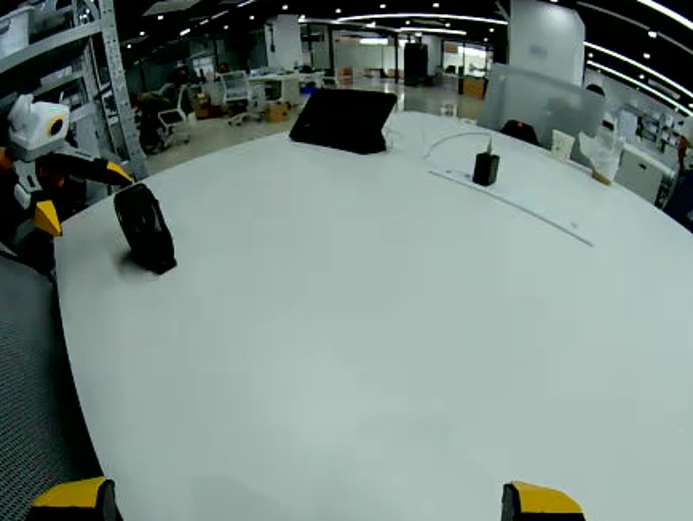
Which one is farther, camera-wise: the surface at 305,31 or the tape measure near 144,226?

the surface at 305,31

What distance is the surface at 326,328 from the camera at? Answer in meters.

0.260 m

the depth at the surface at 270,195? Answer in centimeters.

46.2 cm

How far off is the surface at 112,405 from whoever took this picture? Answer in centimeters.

18.8 cm

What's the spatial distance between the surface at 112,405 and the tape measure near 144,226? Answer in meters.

0.198 m

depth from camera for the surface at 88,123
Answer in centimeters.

91.2 cm

